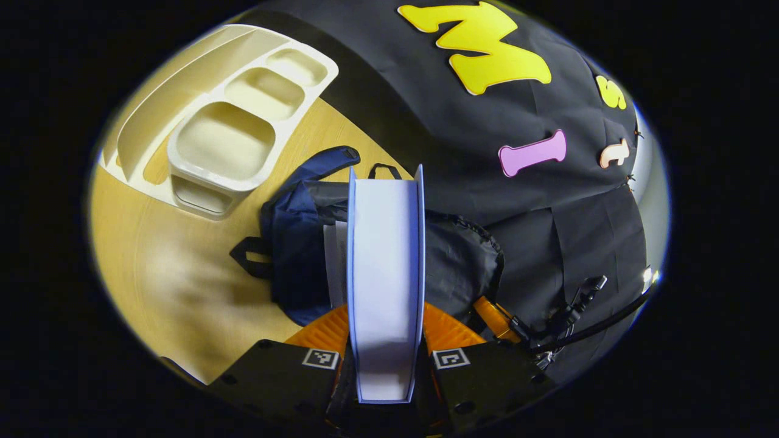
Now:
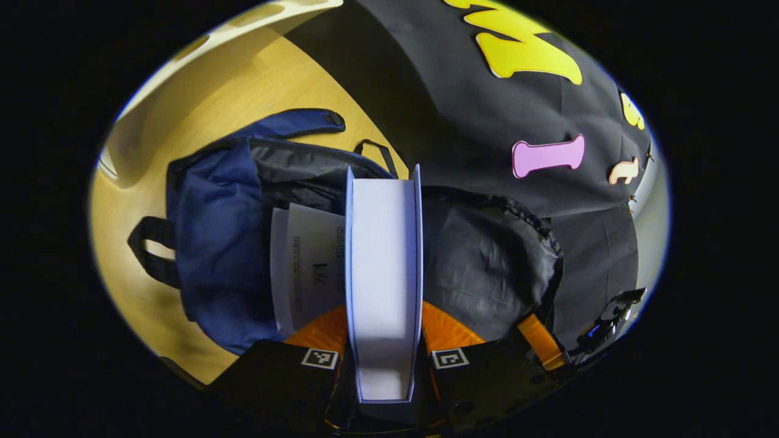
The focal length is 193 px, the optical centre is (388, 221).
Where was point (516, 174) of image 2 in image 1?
[507, 174]
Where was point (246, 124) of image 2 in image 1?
[294, 170]
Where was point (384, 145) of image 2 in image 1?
[392, 165]
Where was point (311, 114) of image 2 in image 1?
[333, 152]
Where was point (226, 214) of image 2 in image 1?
[299, 231]
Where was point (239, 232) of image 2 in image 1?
[308, 241]
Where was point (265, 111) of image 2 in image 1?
[303, 157]
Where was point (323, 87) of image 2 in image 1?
[339, 128]
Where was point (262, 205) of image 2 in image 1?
[319, 224]
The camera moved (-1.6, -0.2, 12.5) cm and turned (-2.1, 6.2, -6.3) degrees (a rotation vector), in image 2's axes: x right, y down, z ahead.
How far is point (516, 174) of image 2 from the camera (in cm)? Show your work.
Match in image 1: (507, 174)
Lens distortion: too large to triangulate
Estimated depth ~ 50.9 cm
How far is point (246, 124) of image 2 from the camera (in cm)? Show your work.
Match in image 1: (294, 170)
Lens distortion: too large to triangulate
Estimated depth ~ 16.1 cm
